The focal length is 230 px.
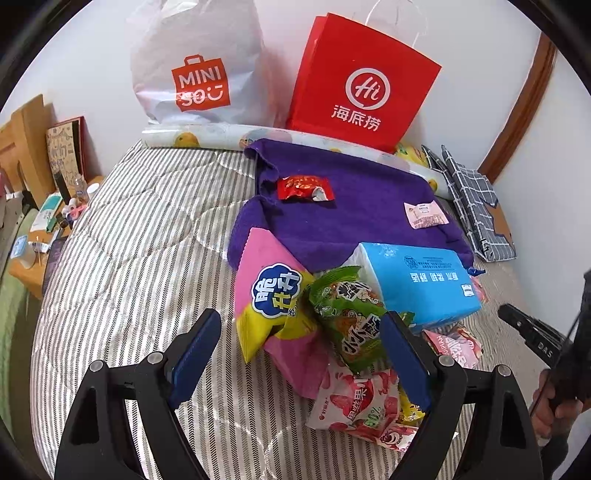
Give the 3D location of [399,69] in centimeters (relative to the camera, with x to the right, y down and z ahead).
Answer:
(17.6, -32.1, 27.5)

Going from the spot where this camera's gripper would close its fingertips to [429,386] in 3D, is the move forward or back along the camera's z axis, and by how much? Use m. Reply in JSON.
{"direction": "back", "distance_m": 0.071}

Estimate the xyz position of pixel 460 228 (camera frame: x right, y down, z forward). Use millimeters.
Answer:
(363, -52, 419)

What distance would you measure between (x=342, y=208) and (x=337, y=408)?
250 mm

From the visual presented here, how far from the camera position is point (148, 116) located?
28.0 centimetres

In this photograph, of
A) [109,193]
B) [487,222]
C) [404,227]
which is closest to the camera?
[109,193]

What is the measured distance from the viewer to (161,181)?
263 millimetres

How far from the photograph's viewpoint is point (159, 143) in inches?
11.48

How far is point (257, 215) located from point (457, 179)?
0.461 meters

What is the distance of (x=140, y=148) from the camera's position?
0.294 m

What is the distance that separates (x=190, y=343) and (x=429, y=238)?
14.54 inches

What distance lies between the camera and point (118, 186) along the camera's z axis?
0.236m

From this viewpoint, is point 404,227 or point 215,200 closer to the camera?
point 215,200

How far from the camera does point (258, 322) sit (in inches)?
5.45

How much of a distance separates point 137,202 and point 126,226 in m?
0.042

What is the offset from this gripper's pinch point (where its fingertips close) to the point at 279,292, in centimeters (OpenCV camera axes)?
(-1.3, -0.8, 1.4)

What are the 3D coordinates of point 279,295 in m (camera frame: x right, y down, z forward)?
(-0.013, 0.028, 0.143)

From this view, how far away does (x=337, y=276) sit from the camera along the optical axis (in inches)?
6.57

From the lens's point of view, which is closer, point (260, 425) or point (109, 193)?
point (260, 425)

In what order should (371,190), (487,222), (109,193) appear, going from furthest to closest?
(487,222)
(371,190)
(109,193)

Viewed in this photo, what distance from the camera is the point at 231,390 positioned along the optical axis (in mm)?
147

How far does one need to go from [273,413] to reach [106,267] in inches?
8.35

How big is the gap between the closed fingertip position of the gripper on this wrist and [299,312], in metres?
0.012

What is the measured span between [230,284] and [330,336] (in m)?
0.103

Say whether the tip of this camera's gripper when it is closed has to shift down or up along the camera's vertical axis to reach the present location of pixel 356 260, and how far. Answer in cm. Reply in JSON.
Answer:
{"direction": "up", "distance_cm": 2.6}

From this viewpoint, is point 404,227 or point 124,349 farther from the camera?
point 404,227

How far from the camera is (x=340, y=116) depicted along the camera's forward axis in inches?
14.30
